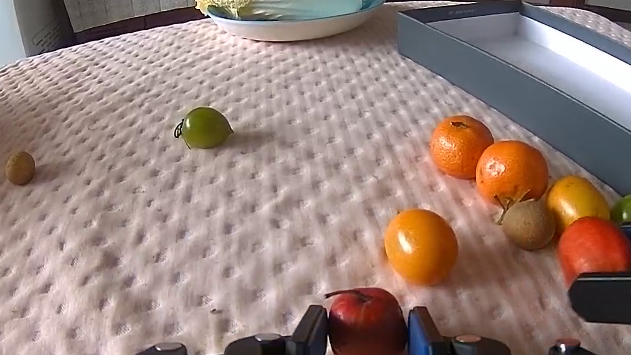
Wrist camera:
<question>If the orange fruit @ <421, 246> is towed to the left on screen, is it being pulled toward the yellow fruit @ <578, 201>?</question>
<answer>no</answer>
<question>If the picture were mirrored top-to-bottom, would the orange fruit @ <421, 246> then sit nearer the bottom edge than the green fruit @ <204, 127>?</question>
<answer>no</answer>
<question>If the image were rotated 90 degrees clockwise, would the yellow fruit @ <578, 201> be below or above the green fruit @ <204, 127>?</question>
<answer>below</answer>
<question>False or true: from the camera, it is false that the brown longan is left of the green fruit @ <204, 127>?</question>
<answer>false</answer>
<question>Turning the picture a quarter turn counterclockwise, is the brown longan then below or above the orange fruit @ <421, 246>?</question>
<answer>below</answer>
